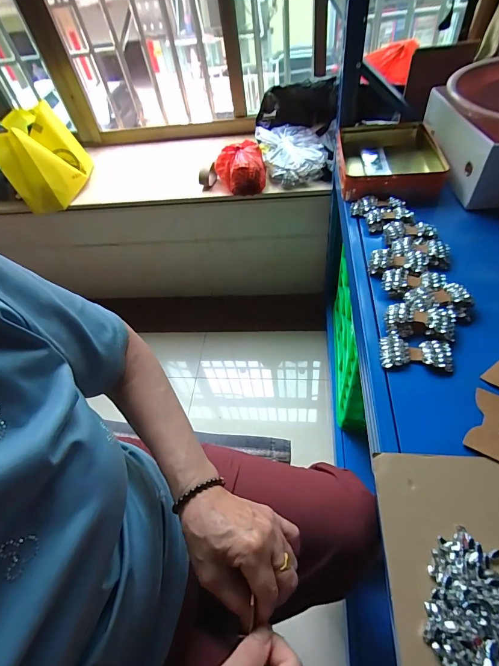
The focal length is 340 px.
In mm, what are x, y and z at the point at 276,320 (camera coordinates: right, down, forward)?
(113, -54, 1382)

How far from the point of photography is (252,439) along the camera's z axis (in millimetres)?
562

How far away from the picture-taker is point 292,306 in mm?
1421

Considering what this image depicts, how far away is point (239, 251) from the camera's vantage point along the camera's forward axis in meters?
1.305

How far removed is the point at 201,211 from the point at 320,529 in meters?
1.028

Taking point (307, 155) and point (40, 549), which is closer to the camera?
point (40, 549)

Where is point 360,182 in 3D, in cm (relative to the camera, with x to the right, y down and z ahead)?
(22.8, -31.0, 67.6)

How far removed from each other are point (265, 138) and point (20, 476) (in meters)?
1.263

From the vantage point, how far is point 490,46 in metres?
0.958

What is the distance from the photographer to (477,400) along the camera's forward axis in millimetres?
404

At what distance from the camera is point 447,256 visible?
0.550 metres

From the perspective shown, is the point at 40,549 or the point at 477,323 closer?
the point at 40,549

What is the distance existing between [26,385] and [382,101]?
1.026m

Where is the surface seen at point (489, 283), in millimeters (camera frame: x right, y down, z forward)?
(379, -79, 524)

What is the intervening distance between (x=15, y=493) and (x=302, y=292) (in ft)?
4.329

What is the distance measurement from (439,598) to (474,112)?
0.766 meters

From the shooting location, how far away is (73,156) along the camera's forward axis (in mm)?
1214

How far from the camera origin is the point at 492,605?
28.2 centimetres

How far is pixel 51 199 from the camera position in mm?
1145

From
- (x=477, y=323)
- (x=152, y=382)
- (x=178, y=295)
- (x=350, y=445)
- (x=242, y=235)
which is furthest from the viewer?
(x=178, y=295)

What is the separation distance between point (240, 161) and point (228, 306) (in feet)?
2.025

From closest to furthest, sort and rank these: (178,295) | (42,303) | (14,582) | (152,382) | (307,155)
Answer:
(14,582) < (42,303) < (152,382) < (307,155) < (178,295)

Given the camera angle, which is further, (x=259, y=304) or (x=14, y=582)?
(x=259, y=304)
